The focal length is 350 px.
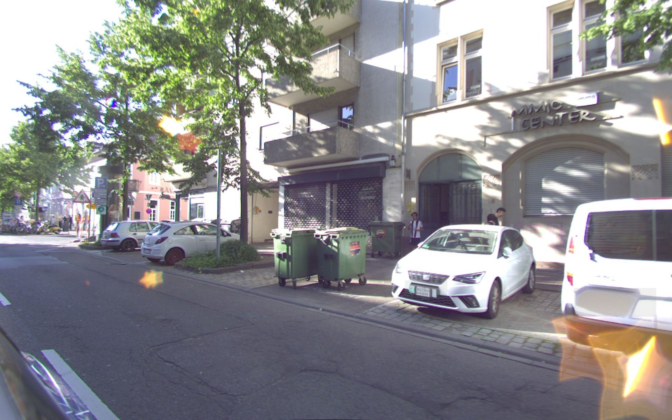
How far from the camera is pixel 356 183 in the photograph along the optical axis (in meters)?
14.7

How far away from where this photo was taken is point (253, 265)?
11219mm

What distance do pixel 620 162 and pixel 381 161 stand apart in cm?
724

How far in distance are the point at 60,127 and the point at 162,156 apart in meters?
5.76

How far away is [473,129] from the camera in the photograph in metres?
11.7

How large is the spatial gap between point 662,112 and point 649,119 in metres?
0.26

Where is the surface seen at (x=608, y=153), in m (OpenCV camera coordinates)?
(7.58, -1.46, 9.52)

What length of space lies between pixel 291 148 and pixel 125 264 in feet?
25.9

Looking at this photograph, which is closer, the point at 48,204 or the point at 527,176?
the point at 527,176

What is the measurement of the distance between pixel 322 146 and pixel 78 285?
9.25 meters

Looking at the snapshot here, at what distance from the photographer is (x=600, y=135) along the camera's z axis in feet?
31.1

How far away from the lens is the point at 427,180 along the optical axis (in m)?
13.1

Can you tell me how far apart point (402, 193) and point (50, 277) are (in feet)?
36.6

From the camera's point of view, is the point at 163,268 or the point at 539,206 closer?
the point at 539,206

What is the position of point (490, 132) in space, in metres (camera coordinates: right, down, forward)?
(5.20, -2.42, 11.34)

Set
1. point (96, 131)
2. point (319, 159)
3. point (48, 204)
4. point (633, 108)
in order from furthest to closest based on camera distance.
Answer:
1. point (48, 204)
2. point (96, 131)
3. point (319, 159)
4. point (633, 108)

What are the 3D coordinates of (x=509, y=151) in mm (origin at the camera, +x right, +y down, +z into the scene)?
(5614, -1740, 10973)

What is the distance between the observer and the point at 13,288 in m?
7.68

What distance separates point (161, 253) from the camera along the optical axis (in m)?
11.5

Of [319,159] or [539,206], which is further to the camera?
[319,159]

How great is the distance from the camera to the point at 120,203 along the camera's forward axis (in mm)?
20403

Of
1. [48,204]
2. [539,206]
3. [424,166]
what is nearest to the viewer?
[539,206]

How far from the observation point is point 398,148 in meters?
13.6
